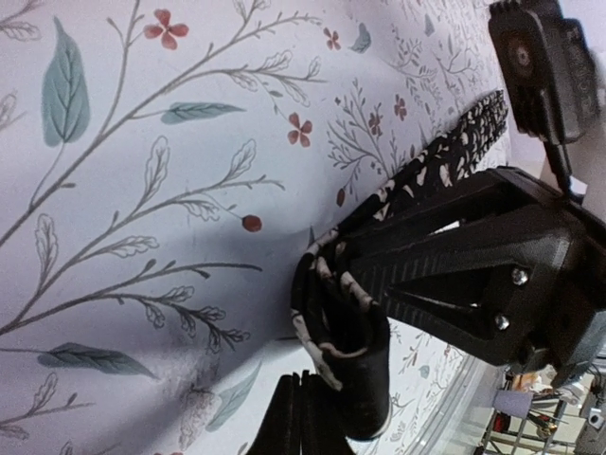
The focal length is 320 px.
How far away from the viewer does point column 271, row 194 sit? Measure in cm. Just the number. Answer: 11.3
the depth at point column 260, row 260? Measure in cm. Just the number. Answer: 11.1
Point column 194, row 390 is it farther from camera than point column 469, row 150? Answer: Nope.
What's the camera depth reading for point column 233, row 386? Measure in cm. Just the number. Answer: 10.2
